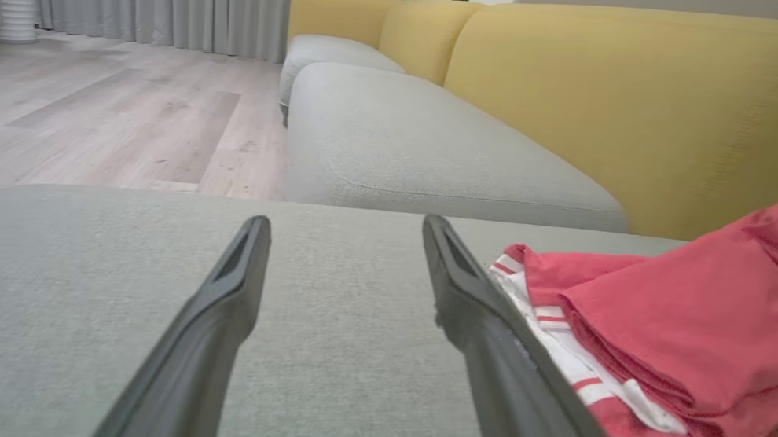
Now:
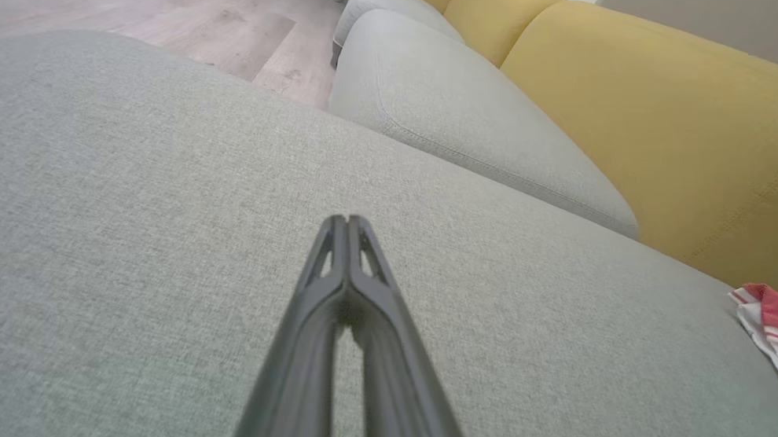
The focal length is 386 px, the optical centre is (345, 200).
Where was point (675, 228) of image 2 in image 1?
[661, 201]
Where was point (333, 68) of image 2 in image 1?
[285, 129]
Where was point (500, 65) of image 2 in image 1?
[443, 84]
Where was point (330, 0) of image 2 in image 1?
[270, 63]
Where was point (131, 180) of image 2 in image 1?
[9, 399]
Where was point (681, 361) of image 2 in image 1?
hidden
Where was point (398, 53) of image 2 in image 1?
[336, 104]
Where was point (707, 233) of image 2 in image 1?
[694, 198]
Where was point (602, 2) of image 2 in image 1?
out of view
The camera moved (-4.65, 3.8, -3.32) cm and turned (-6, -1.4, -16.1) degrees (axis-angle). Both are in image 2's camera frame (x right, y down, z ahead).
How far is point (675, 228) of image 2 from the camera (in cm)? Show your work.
Match in image 1: (661, 201)
Lens distortion: too large to triangulate
Depth ≈ 67.6 cm
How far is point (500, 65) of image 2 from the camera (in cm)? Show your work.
Match in image 1: (443, 84)
Lens distortion: small
Corrected for the turn = (443, 84) rotated by (6, 1.4, 16.1) degrees = (492, 73)
Shift in x = 492 - 500 = -8 px, too small to triangulate
Depth ≈ 159.8 cm
